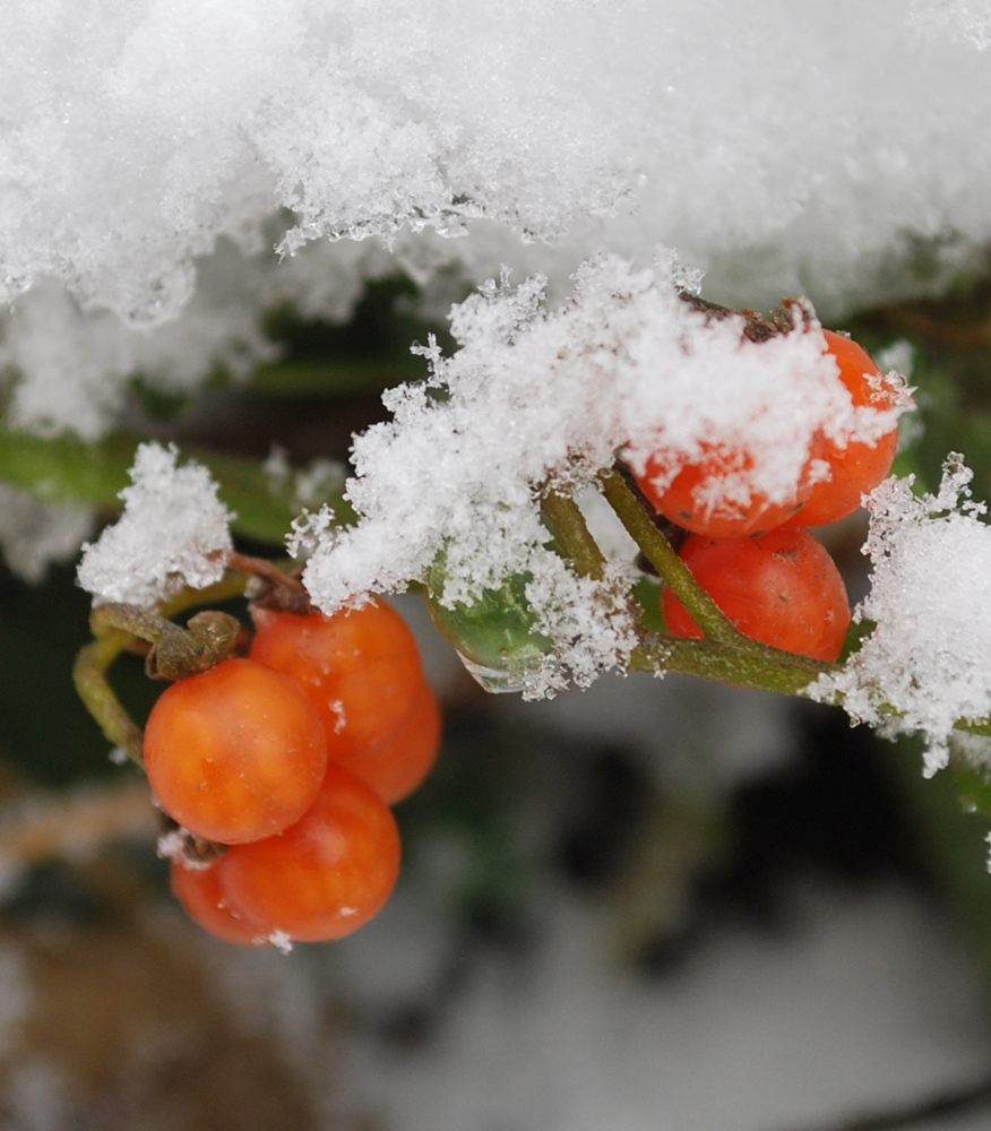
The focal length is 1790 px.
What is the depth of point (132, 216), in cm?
9.0
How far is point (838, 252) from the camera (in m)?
0.106
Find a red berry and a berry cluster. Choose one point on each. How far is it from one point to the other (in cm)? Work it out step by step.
Red berry: pixel (858, 452), depth ~ 7.8 cm
Berry cluster: pixel (296, 773), depth ~ 8.3 cm
Gap across the image ~ 2.9 cm
Depth gap = 8.3 - 7.8 = 0.5 cm
Distance = sqrt(gap across the image**2 + depth gap**2) = sqrt(2.9**2 + 0.5**2) = 2.9 cm
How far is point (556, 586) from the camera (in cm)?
8.0
